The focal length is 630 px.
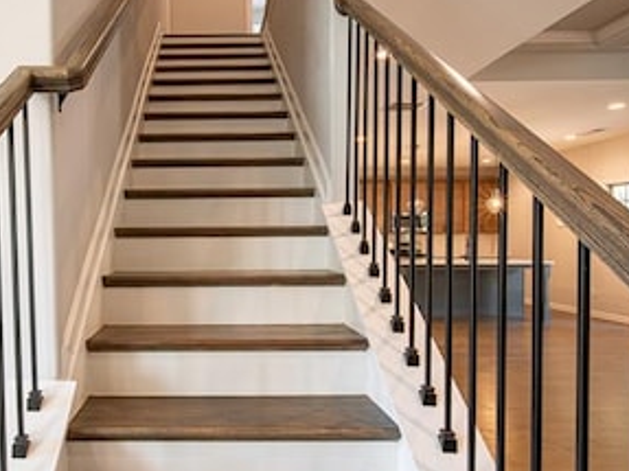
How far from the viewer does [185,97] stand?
4.11 meters

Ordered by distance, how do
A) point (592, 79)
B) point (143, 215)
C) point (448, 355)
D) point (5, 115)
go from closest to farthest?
point (5, 115) → point (448, 355) → point (143, 215) → point (592, 79)

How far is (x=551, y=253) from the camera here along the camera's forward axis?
11356mm

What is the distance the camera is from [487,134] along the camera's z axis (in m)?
1.31

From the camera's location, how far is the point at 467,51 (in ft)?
15.2

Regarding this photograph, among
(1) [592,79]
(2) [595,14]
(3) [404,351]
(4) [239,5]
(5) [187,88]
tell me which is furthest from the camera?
(4) [239,5]

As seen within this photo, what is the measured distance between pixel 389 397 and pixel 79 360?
0.89 m

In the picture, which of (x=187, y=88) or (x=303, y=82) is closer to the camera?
(x=303, y=82)

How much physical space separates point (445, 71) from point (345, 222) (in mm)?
1105

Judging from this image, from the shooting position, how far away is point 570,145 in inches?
412

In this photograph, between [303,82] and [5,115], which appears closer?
[5,115]

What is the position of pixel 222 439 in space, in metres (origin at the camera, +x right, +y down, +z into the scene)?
(-0.25, 0.53, 1.59)

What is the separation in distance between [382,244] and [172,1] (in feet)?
21.8

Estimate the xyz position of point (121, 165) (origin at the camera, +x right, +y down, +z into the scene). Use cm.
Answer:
(-91, -32, 283)

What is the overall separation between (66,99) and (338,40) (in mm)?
1284

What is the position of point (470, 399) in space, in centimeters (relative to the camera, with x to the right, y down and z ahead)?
(33, 36, 145)

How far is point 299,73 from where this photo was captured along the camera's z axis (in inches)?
147

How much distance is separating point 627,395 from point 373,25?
3937 millimetres

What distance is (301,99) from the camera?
361cm

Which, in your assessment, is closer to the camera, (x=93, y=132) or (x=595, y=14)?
(x=93, y=132)

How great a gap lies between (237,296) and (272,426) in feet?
2.28

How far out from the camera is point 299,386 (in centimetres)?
195

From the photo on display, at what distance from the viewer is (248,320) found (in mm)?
2270
